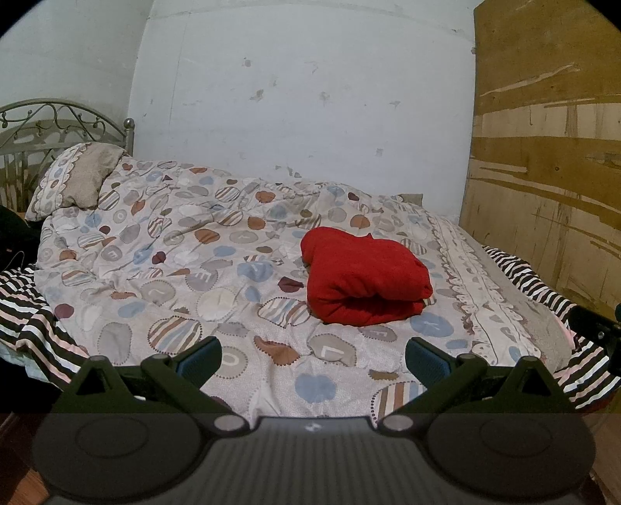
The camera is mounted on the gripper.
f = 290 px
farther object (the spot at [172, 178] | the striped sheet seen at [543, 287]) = the spot at [172, 178]
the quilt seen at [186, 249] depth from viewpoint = 60.7 centimeters
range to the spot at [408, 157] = 164.3 centimeters
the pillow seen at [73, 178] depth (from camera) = 66.5 centimeters
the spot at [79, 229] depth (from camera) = 63.0 centimeters
